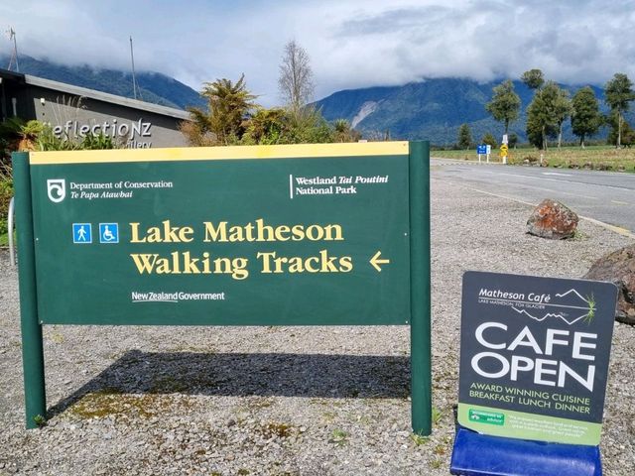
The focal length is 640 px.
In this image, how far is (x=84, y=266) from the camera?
362 centimetres

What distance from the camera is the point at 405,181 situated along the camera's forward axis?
11.0ft

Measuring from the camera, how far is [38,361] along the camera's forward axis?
3.68 meters

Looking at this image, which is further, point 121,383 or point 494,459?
point 121,383

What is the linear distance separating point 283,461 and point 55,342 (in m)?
2.96

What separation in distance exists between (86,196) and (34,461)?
1423mm

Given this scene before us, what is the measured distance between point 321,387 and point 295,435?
70 centimetres

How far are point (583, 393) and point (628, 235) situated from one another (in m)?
8.30

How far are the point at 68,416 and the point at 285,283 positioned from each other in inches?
62.1

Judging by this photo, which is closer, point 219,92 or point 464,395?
point 464,395

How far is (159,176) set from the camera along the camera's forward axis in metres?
3.54

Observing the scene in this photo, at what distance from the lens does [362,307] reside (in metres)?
3.45

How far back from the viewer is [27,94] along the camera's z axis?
19.4 m

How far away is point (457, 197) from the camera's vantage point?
686 inches

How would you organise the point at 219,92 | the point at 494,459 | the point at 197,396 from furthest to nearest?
the point at 219,92 > the point at 197,396 > the point at 494,459

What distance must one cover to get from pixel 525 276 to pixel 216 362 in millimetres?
2552

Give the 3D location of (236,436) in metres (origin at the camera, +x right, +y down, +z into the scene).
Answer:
(-0.44, 1.09, 3.52)

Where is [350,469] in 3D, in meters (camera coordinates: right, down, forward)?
(0.16, 1.14, 3.16)

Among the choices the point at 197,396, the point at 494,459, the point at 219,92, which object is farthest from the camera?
the point at 219,92

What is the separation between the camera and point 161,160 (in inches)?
139

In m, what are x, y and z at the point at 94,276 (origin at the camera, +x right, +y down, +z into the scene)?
(-1.26, 0.22, 3.62)

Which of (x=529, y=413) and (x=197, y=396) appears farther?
(x=197, y=396)

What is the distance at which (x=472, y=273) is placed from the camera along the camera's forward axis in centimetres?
314
